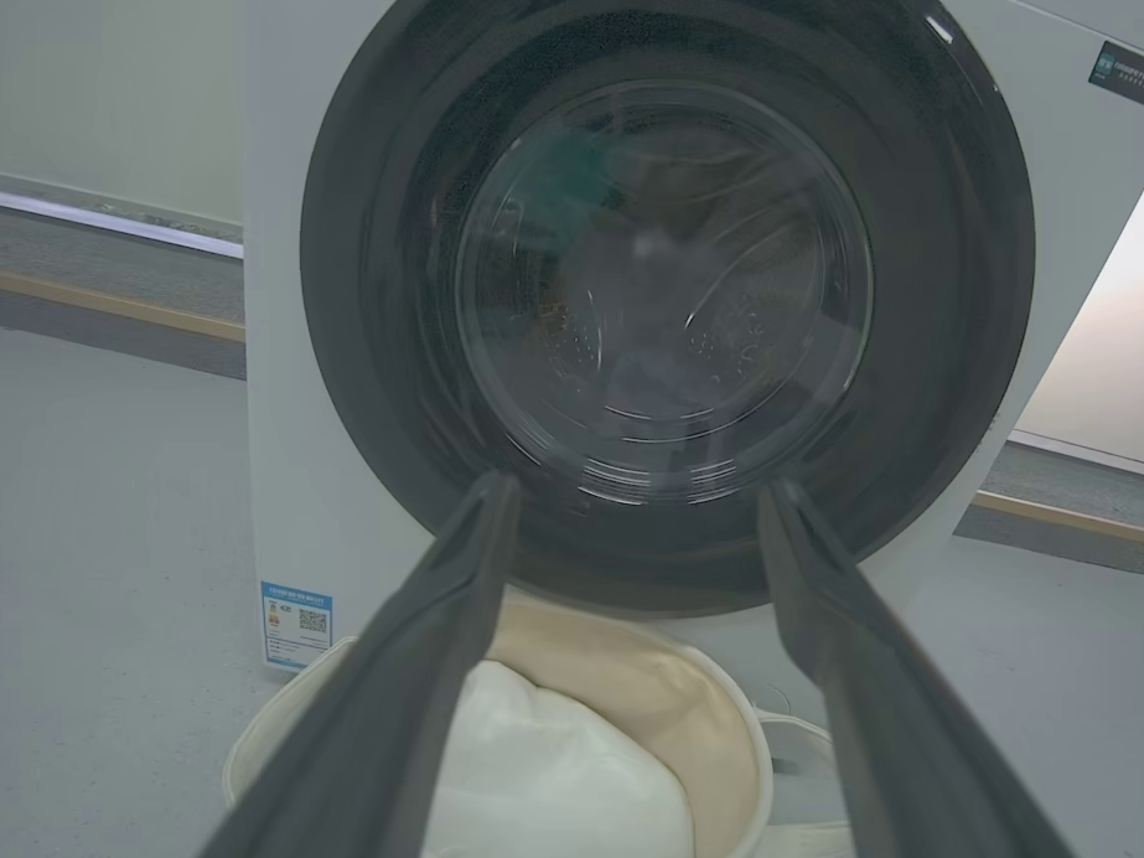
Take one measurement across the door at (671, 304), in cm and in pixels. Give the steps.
True span ≈ 45.7 cm
Endpoints: (304, 304), (1029, 304)
Span in the image = 1029 - 304 = 725 px
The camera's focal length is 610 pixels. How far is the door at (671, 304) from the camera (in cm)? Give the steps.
Depth = focal length · true span / span in the image = 610 · 45.7 / 725 = 38.5 cm
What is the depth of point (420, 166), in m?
0.360
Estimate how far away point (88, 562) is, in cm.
66.2
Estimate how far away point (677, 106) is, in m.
0.377
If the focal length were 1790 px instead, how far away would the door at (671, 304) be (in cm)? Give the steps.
Depth = focal length · true span / span in the image = 1790 · 45.7 / 725 = 112.8 cm
